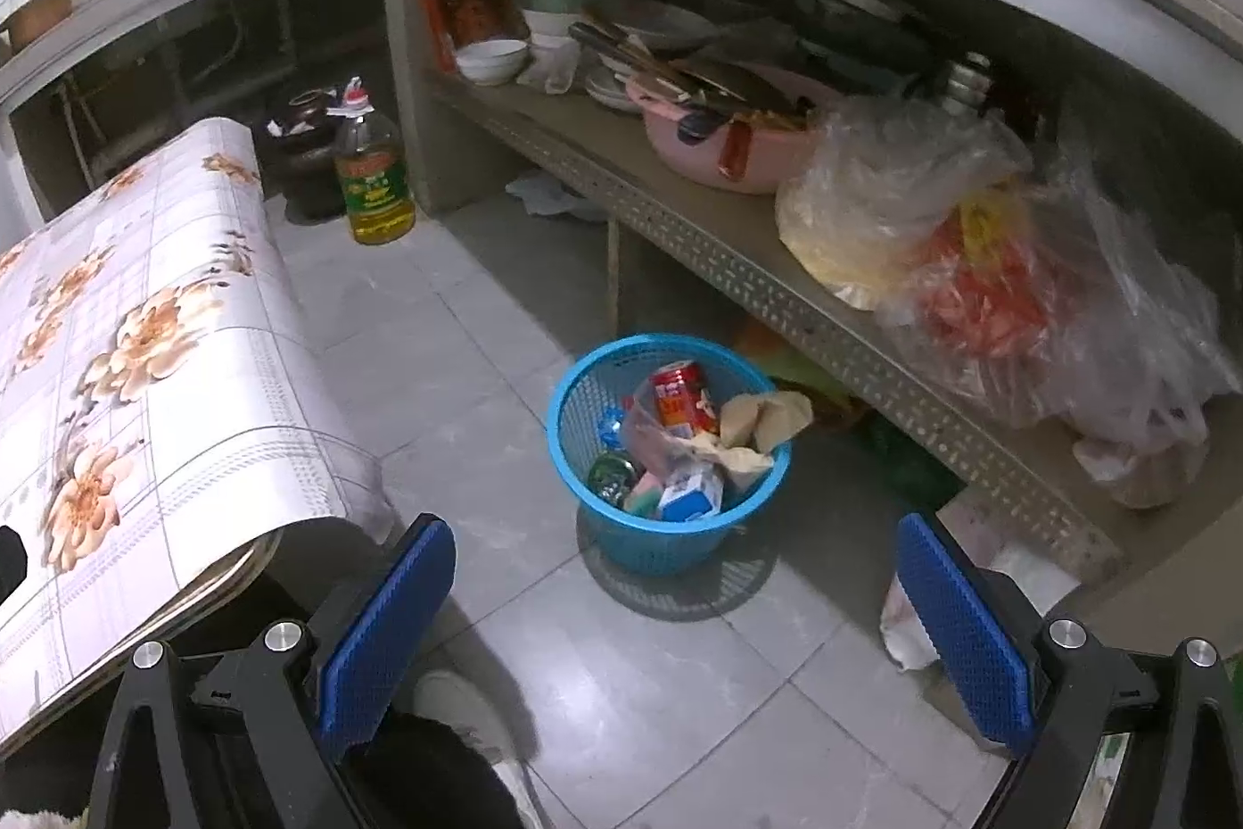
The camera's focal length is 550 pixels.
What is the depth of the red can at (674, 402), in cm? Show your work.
Physical size ≈ 5.8 cm
Edge pixels: (655, 409), (706, 393)
Apparent size = √((706 − 655)² + (409 − 393)²) = 53 px
Depth = focal length × physical size ÷ apparent size = 550 × 5.8 ÷ 53 = 60.2 cm
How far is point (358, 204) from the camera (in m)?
0.987
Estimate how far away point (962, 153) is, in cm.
34.9
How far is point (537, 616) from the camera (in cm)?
59.2
